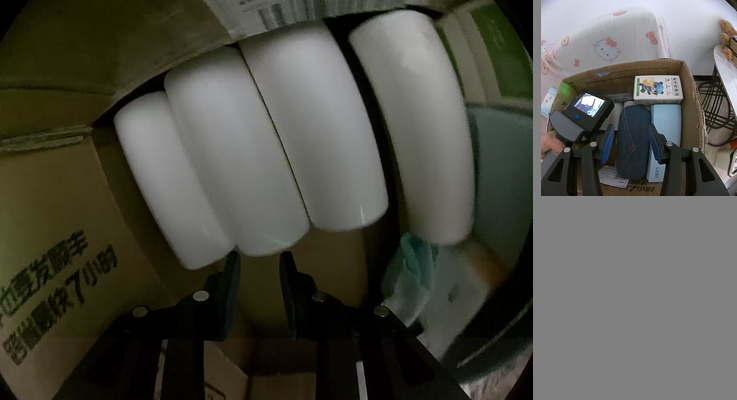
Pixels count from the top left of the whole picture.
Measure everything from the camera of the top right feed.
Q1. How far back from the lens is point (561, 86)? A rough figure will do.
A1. 18 centimetres

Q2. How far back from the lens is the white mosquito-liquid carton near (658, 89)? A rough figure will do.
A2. 16 centimetres

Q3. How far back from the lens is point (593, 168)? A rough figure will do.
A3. 4 centimetres

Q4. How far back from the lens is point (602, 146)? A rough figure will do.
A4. 7 centimetres

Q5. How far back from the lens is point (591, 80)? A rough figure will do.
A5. 19 centimetres

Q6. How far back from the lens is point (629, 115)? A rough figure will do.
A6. 17 centimetres

